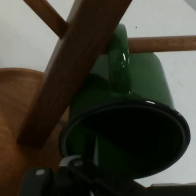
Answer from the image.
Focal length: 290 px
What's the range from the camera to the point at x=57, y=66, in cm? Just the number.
17.8

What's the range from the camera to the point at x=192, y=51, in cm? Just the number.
50.9

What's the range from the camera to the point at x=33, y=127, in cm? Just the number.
22.7

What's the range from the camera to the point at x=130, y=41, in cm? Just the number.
17.4

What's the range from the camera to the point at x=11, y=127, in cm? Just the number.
25.1

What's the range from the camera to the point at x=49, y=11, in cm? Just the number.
15.8

